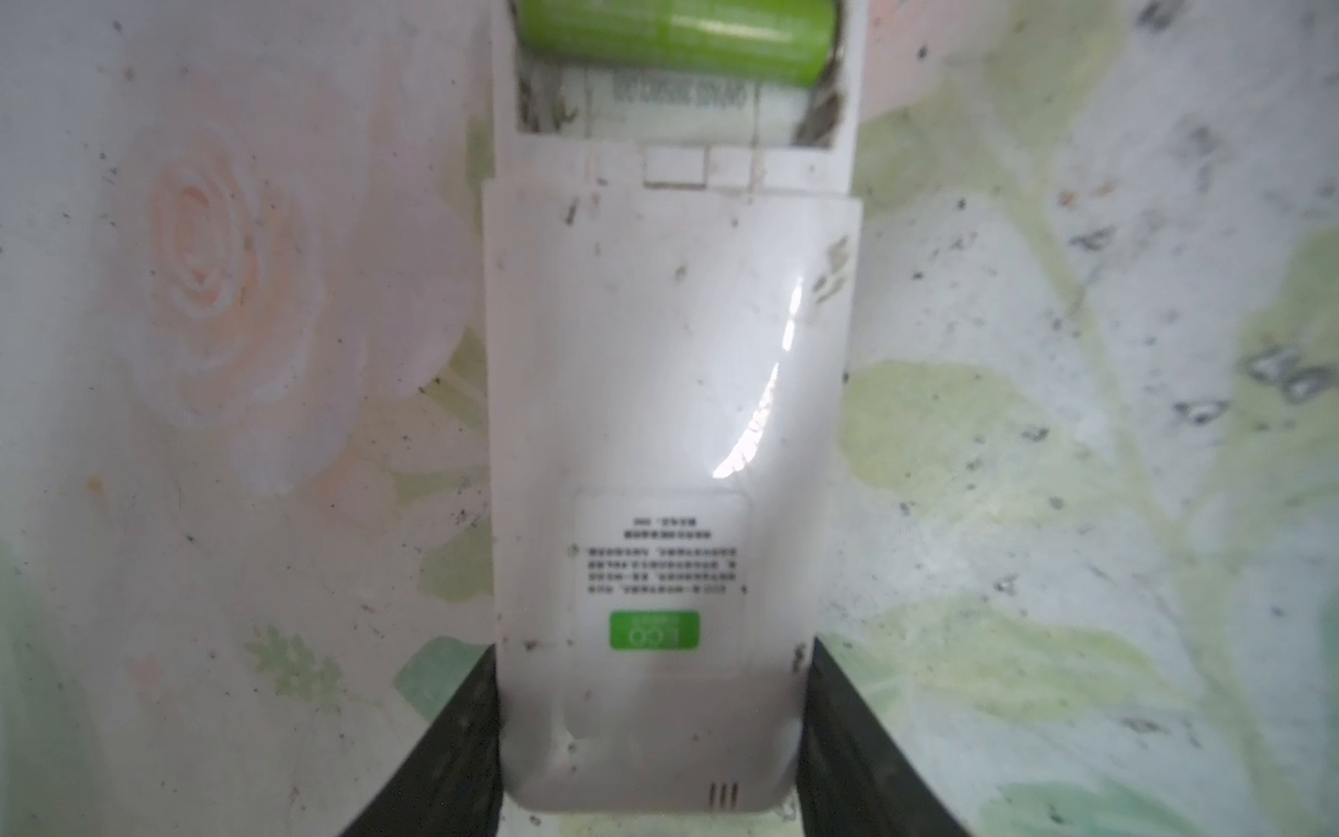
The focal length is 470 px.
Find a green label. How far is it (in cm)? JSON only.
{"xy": [639, 629], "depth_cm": 7.8}
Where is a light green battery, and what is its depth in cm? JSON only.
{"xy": [760, 39], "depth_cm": 6.6}
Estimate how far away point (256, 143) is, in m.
0.110
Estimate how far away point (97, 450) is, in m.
0.142
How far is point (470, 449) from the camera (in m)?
0.109
